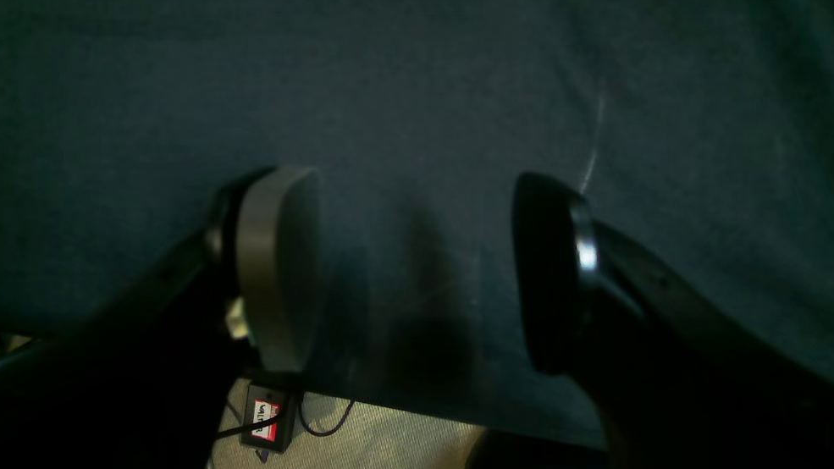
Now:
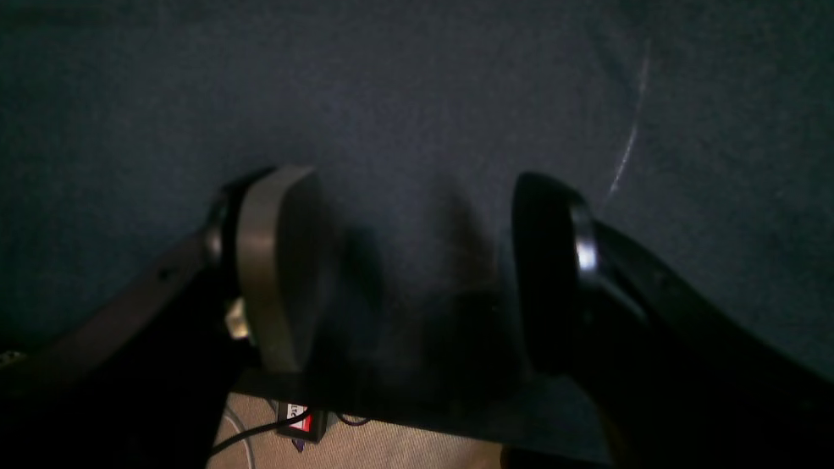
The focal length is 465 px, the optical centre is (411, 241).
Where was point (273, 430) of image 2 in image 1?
[238, 439]
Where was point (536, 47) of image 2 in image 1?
[512, 78]
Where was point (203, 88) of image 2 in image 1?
[215, 97]
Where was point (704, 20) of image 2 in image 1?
[650, 64]
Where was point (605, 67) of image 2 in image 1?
[569, 98]
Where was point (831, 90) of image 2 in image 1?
[750, 126]
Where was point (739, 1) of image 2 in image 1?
[678, 50]
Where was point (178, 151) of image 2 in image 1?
[188, 153]
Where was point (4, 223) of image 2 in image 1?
[11, 213]
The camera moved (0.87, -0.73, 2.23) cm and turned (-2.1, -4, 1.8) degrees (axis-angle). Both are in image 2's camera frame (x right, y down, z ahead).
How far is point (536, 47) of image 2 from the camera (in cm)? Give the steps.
Same point in image 1: (512, 78)
Lens distortion: small
With the camera's turn undone = (512, 78) rotated by (2.1, 4, -1.8) degrees = (543, 52)
Disparity in x = 543 - 536 = 7 px, too small to triangulate
Depth by eye ≈ 16.4 cm
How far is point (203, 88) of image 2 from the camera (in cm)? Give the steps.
Same point in image 1: (215, 97)
Lens distortion: small
With the camera's turn undone = (215, 97) rotated by (2.1, 4, -1.8) degrees = (246, 88)
Disparity in x = 246 - 203 = 43 px
Pixels from centre = 246 - 411 = -165 px
Depth = (focal length × move right - pixels from centre × move ahead) / disparity = (465 × 0.87 - (-165) × 2.23) / 43 = (404.55 - (-367.95)) / 43 = 772.5 / 43 = 18.0 cm
